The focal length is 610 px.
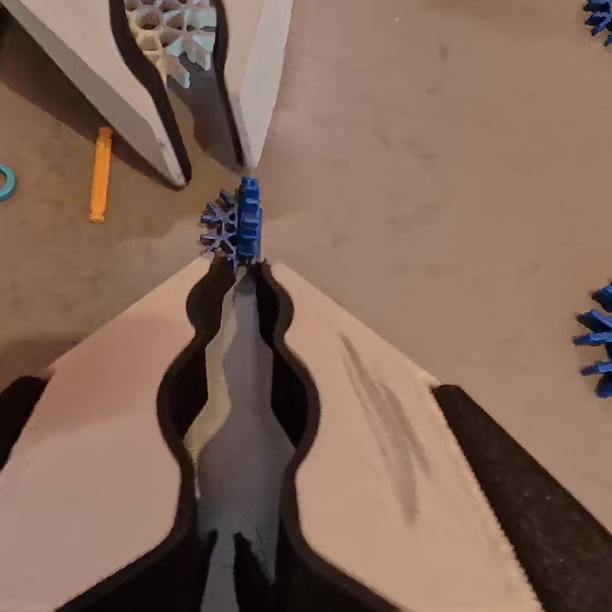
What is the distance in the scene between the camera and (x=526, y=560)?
71 mm

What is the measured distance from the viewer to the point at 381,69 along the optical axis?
178mm

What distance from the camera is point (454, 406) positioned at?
0.308ft

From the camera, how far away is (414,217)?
16.8cm

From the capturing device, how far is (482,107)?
18.0cm

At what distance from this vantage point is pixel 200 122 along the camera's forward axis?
0.540 ft

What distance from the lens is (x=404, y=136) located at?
0.174 meters

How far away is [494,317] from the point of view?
0.538ft

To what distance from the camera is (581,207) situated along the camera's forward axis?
17.6cm

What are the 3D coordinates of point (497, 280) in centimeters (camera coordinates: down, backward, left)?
(-0.6, -16.7, -4.9)
